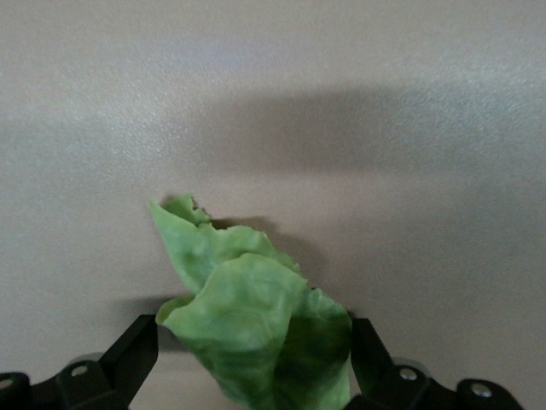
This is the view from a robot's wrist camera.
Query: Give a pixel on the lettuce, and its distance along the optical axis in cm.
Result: (x=248, y=317), 11.5 centimeters
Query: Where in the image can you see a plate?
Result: Can't see any plate.
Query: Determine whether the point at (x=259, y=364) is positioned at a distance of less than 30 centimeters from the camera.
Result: Yep.
